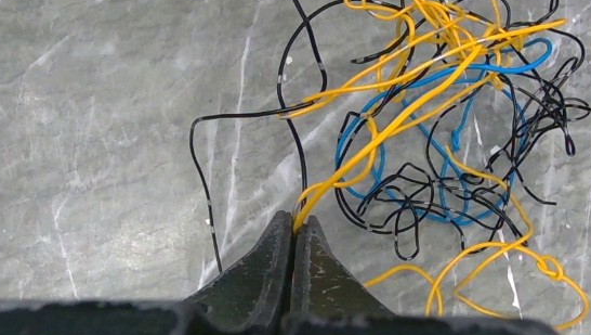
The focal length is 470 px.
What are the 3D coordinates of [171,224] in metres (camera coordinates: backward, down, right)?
(-0.231, 0.028, -0.060)

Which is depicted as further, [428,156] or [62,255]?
[428,156]

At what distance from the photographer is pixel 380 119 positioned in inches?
9.97

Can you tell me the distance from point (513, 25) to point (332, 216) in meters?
0.162

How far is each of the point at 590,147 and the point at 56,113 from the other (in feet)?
0.973

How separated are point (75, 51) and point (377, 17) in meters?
0.161

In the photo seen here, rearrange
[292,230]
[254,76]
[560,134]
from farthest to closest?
[560,134] > [254,76] > [292,230]

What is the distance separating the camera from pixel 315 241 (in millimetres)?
115

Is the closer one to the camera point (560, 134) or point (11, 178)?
point (11, 178)

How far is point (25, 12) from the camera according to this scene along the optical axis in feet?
0.781

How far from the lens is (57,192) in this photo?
0.743 feet

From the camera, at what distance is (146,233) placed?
229mm

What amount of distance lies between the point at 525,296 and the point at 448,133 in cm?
9.9

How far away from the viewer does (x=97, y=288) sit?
222 millimetres

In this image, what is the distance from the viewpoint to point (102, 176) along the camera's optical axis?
0.756 ft

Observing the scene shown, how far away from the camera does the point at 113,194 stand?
23.0 centimetres

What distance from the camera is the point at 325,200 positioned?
0.801ft

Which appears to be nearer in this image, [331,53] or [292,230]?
[292,230]

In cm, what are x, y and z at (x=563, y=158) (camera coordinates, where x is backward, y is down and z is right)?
(-26.7, -0.5, 15.9)

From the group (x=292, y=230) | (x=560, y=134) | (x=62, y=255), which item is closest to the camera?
(x=292, y=230)

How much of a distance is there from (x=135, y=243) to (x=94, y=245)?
0.061ft

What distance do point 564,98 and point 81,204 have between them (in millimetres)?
276

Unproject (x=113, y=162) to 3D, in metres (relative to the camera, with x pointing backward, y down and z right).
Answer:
(-0.232, -0.003, -0.089)
